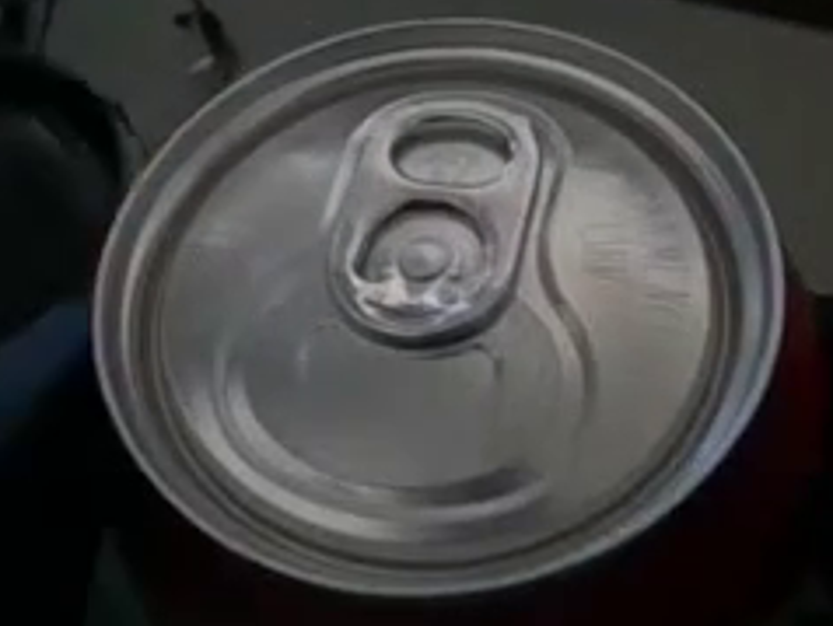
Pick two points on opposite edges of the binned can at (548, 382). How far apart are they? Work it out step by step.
True size ≈ 5.0 cm
Edges: (121, 437), (812, 349)
Apparent size = √((812 − 121)² + (437 − 349)²) = 697 px
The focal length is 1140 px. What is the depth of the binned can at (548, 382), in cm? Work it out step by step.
Depth = focal length × true size / apparent size = 1140 × 5.0 / 697 = 8.2 cm
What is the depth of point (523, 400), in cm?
7.4
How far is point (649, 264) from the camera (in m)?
0.08
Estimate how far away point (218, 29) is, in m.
1.62
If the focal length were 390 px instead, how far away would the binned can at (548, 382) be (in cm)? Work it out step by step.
Depth = focal length × true size / apparent size = 390 × 5.0 / 697 = 2.8 cm
